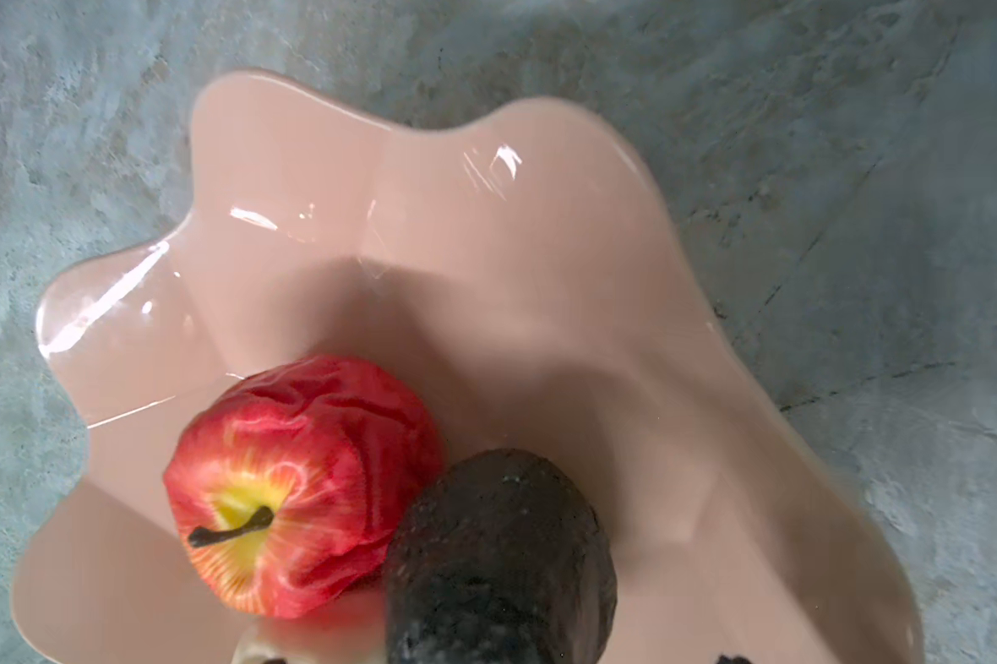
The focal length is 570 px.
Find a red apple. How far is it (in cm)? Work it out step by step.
Location: (300, 466)
Opposite edges: (242, 382), (366, 575)
Size in pixels = sqrt((366 - 242)**2 + (575 - 382)**2) = 229 px
Real size ~ 5.7 cm
Distance from the camera = focal length * real size / size in pixels = 570 * 5.7 / 229 = 14.2 cm
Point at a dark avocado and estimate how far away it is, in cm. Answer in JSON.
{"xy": [503, 586], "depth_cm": 10.8}
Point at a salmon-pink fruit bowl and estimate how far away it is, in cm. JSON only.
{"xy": [474, 255], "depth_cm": 15.6}
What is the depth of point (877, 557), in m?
0.095
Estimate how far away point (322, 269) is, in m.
0.182
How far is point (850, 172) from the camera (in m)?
0.151
